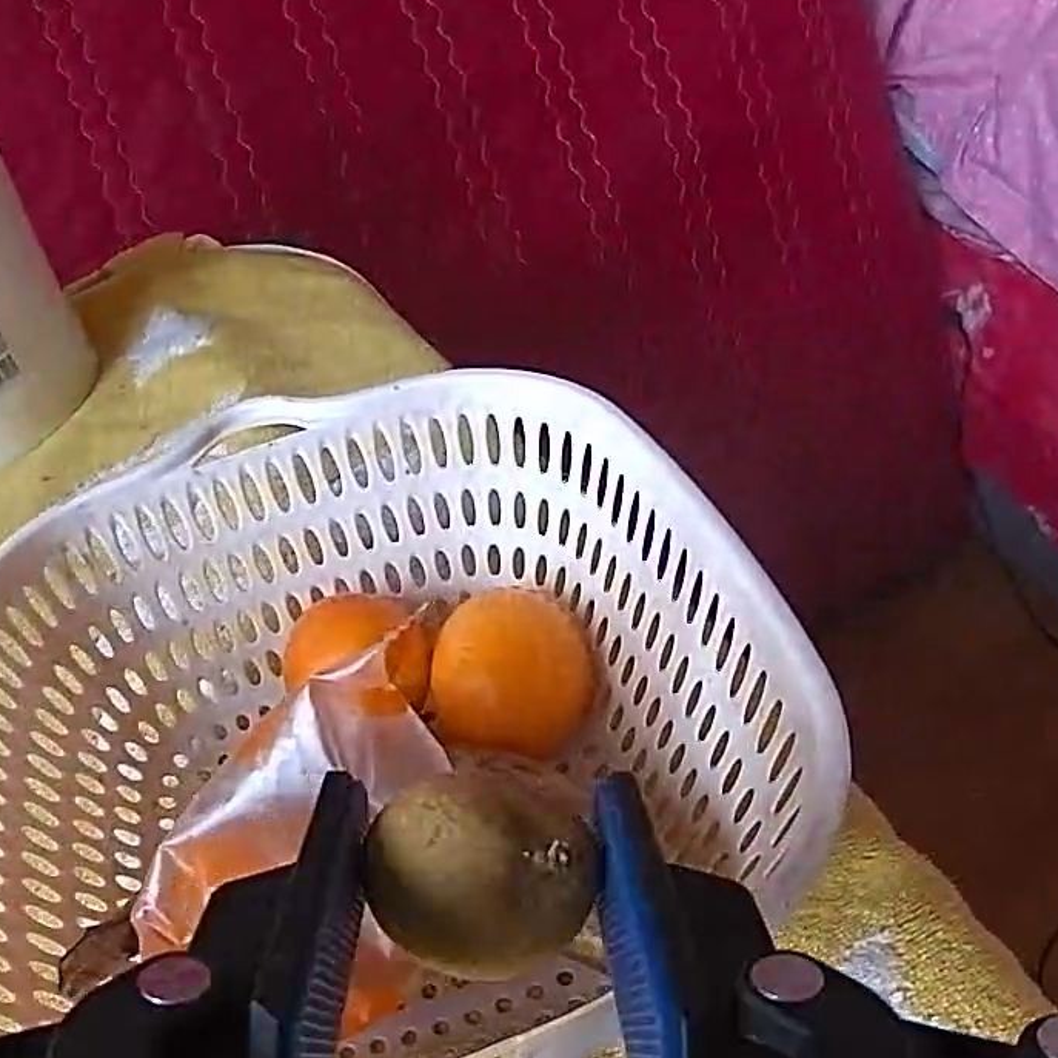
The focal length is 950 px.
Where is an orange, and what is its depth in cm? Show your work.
Position in the image: (512, 658)
Opposite edges: (431, 656), (595, 685)
Span in pixels = √((595 − 431)² + (685 − 656)²) = 167 px
True span ≈ 3.8 cm
Depth = focal length × true span ÷ span in pixels = 950 × 3.8 ÷ 167 = 21.6 cm
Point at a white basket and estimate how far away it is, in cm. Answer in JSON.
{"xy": [110, 650], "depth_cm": 23.2}
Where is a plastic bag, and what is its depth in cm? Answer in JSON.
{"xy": [348, 721], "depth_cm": 13.9}
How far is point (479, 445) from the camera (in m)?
0.234
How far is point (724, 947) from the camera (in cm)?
8.6
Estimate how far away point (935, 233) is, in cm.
100.7
